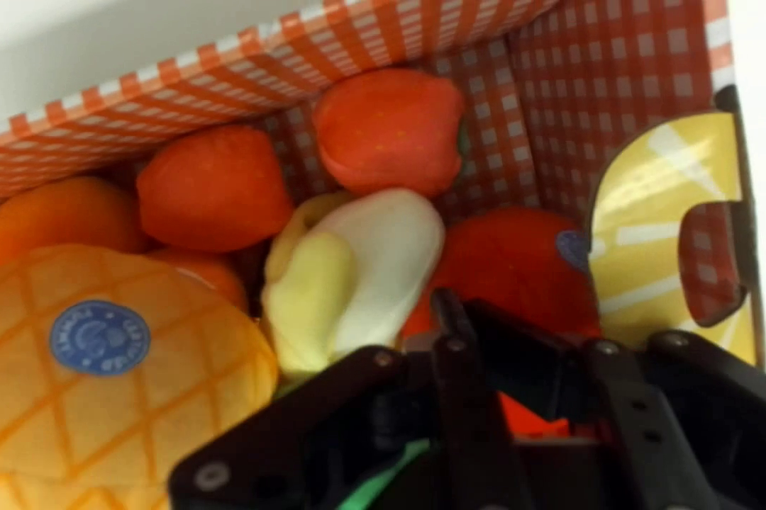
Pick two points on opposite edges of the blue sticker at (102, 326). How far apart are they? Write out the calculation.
Real span ≈ 2.0 cm
Edges: (93, 374), (107, 301)
Span in pixels = √((107 - 93)² + (374 - 301)²) = 74 px
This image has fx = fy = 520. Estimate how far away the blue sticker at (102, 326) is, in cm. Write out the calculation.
Depth = focal length · real span / span in pixels = 520 · 2.0 / 74 = 14.1 cm
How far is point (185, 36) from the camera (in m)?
0.217
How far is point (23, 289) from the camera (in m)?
0.142
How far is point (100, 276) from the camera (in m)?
0.150
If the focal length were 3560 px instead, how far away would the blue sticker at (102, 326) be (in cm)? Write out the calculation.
Depth = focal length · real span / span in pixels = 3560 · 2.0 / 74 = 96.2 cm
